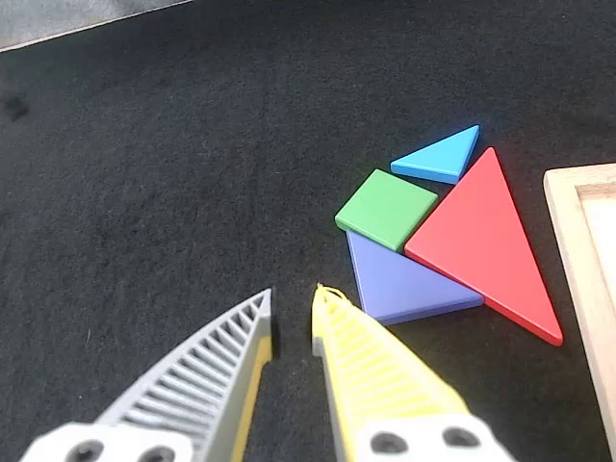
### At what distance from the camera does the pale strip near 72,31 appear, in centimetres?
41.3 cm.

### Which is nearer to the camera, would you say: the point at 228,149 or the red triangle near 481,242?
The red triangle near 481,242.

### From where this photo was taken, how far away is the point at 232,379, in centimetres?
8.9 cm.

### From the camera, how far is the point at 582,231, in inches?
7.1 in.

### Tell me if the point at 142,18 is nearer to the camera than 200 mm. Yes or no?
No.

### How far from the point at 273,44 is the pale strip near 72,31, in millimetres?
223 mm.

